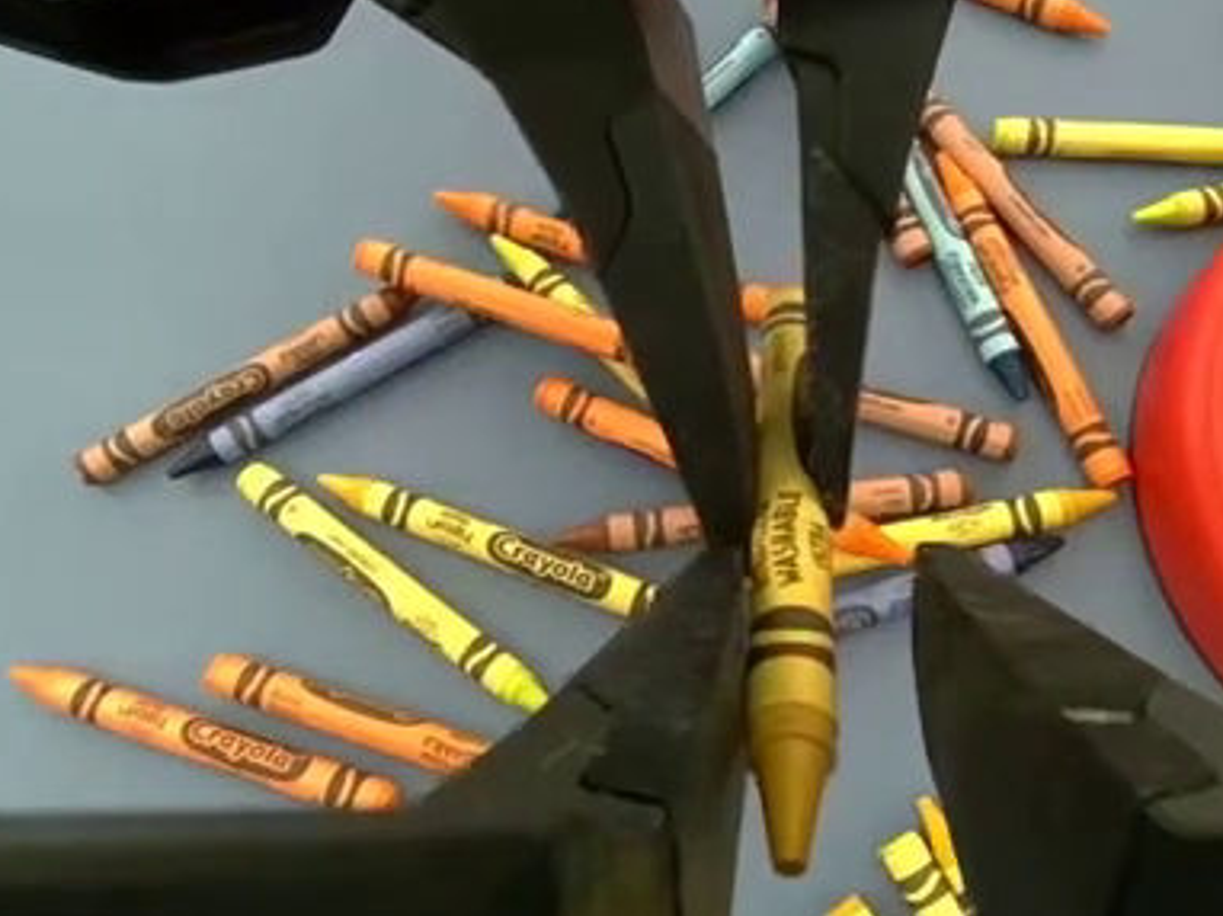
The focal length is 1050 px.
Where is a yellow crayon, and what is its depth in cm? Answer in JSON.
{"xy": [267, 488], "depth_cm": 23.5}
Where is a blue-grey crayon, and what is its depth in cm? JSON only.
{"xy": [440, 325], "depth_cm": 24.8}
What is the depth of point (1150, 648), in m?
0.220
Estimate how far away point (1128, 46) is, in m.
0.274
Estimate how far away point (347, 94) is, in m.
0.280
